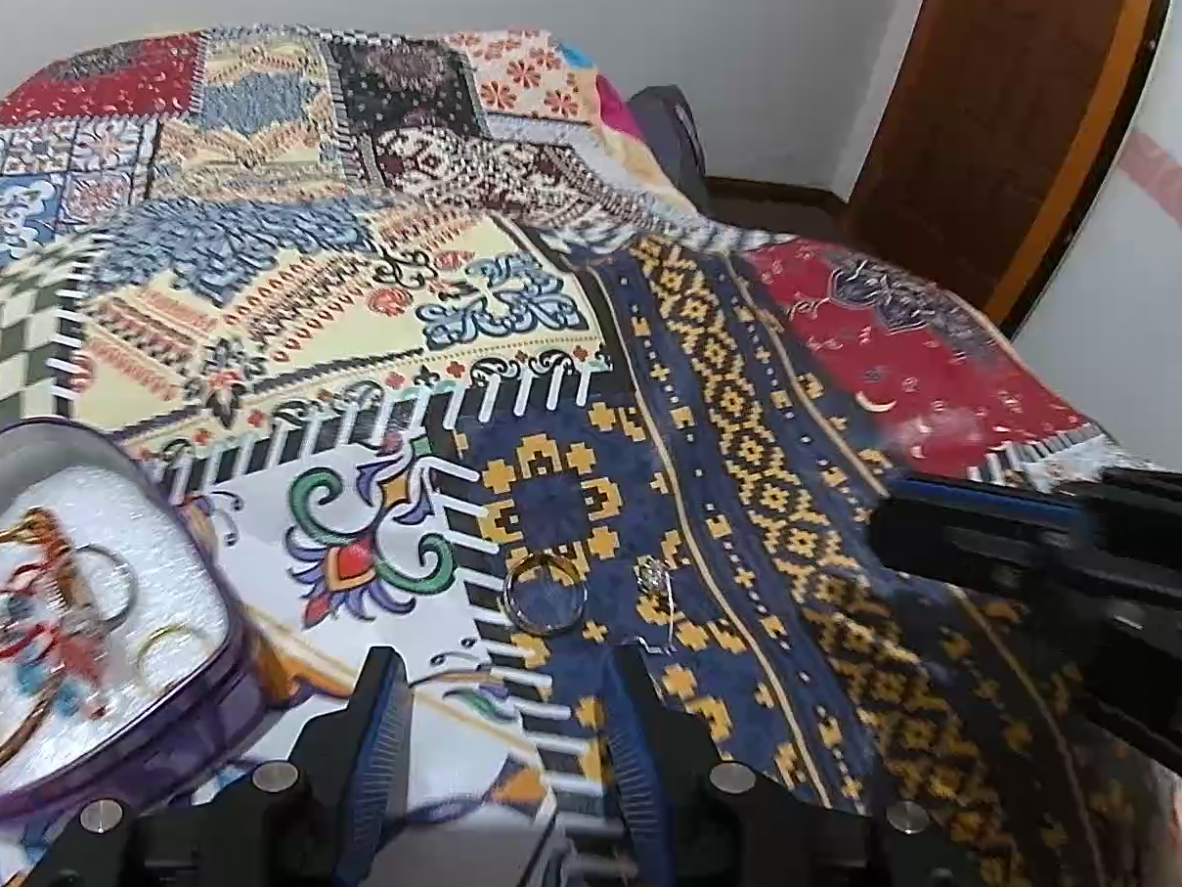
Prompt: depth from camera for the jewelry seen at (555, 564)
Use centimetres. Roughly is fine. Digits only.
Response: 16

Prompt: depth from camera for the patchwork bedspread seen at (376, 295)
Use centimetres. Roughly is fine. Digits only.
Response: 18

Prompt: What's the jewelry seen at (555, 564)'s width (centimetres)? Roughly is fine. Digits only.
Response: 2

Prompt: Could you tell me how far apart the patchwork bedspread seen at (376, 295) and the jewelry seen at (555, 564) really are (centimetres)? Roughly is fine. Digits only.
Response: 10

